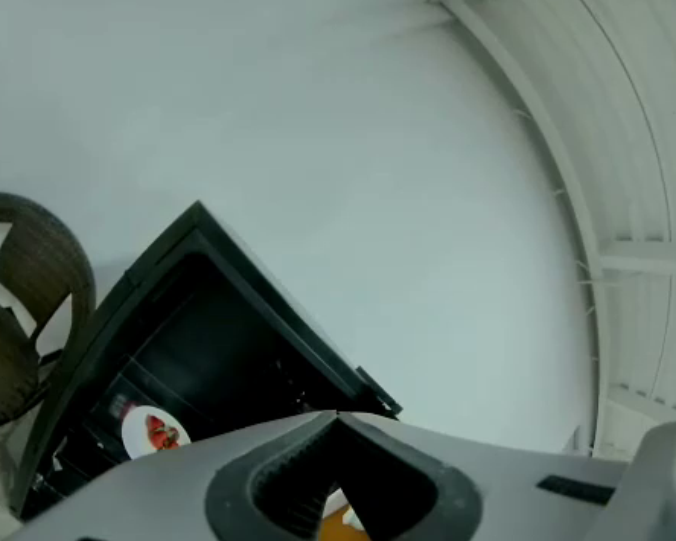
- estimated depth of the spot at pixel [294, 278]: 0.796 meters
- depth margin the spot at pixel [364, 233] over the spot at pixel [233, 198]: 0.129 meters
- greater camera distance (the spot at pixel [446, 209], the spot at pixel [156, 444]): the spot at pixel [446, 209]
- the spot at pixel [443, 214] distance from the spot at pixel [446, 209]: 0.029 meters
